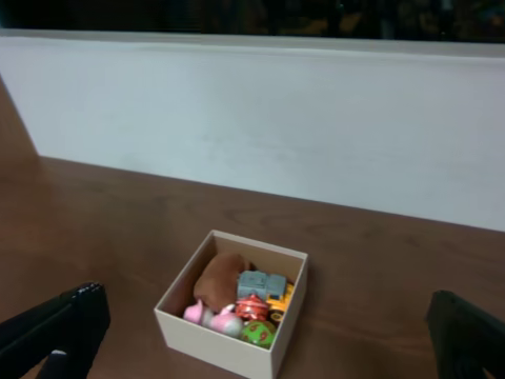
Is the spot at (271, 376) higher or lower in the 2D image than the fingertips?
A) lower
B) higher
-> A)
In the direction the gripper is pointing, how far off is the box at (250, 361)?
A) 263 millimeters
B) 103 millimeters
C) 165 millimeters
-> A)
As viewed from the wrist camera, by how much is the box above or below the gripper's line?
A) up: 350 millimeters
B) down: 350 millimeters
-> B)
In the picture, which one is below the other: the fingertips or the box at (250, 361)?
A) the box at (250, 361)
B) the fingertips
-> A)
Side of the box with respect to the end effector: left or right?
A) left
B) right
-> A)
